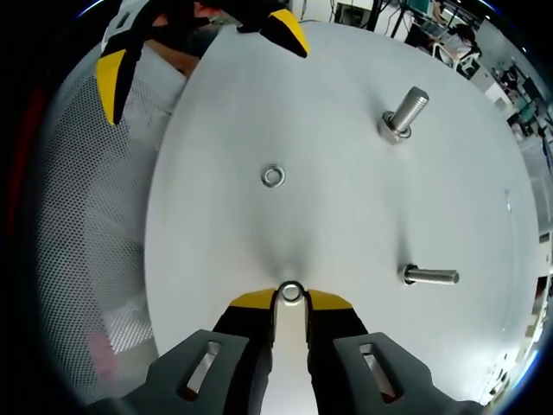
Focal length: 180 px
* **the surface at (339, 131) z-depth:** 16 cm.
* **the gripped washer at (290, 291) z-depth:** 12 cm.
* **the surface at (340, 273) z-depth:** 13 cm.
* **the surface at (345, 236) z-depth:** 13 cm.
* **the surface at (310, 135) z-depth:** 16 cm.
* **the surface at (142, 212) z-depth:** 18 cm.
